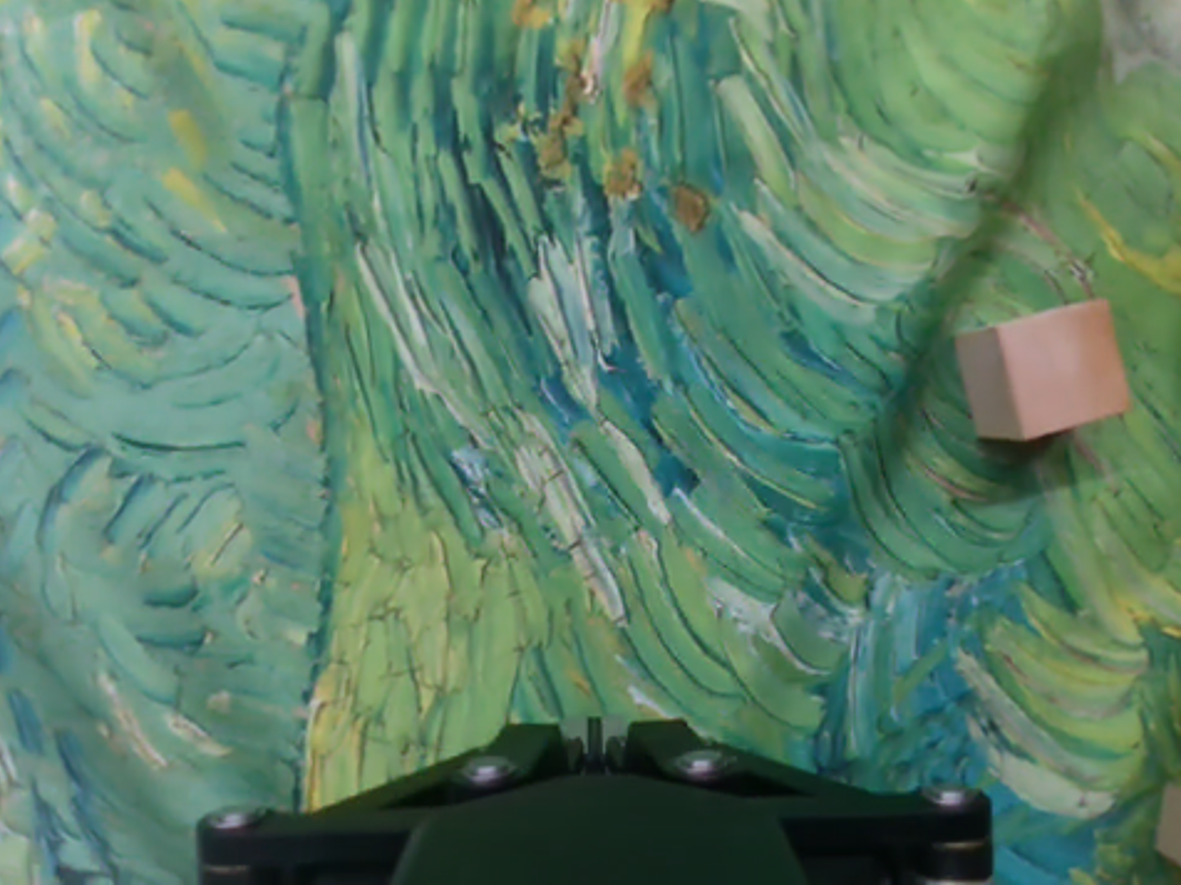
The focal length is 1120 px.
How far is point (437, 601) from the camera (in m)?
0.310
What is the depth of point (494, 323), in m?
0.312
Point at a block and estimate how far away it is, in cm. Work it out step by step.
Position in the image: (1040, 363)
Edge pixels: (1029, 318), (1058, 431)
Size in pixels = sqrt((1058 - 1029)^2 + (431 - 318)^2) = 117 px
Real size ≈ 3.1 cm
Depth = focal length * real size / size in pixels = 1120 * 3.1 / 117 = 29.7 cm
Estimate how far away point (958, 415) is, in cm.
32.7
